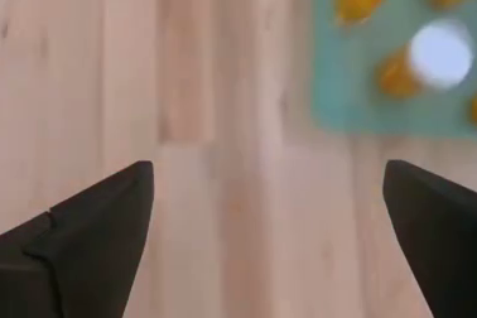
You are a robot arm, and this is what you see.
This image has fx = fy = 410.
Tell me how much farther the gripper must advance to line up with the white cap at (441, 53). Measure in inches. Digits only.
7.7
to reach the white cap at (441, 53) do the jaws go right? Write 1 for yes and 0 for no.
1
